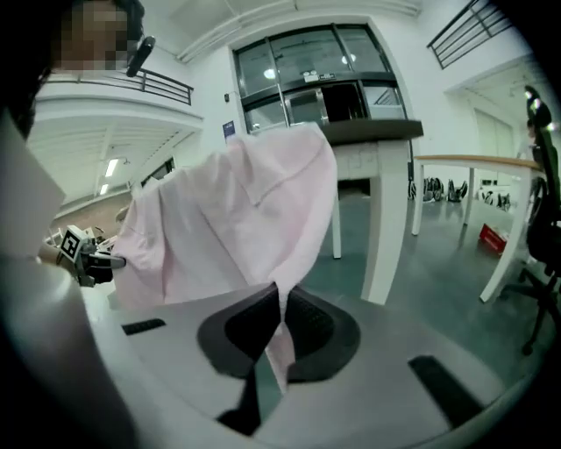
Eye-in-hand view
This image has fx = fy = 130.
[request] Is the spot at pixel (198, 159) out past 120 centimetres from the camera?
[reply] Yes.
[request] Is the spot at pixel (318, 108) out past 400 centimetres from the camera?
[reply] No.
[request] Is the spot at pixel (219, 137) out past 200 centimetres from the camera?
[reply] Yes.
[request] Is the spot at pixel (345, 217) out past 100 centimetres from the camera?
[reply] Yes.
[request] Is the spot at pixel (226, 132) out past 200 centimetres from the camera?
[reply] Yes.
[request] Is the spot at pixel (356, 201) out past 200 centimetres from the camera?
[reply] Yes.
